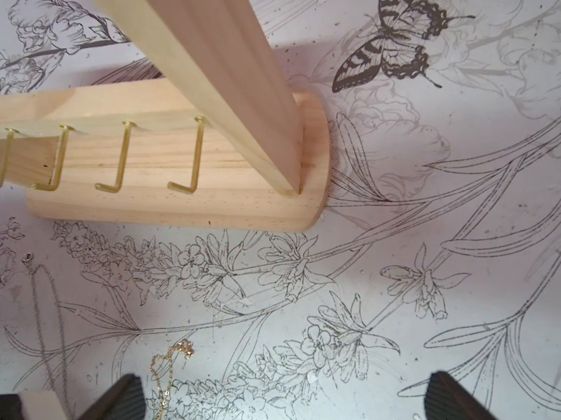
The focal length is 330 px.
* **end effector lateral offset to the light wooden ladder-like rack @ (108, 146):** 13.8 centimeters to the left
* **gripper-frame up/down to the light wooden ladder-like rack:** 1.3 centimeters up
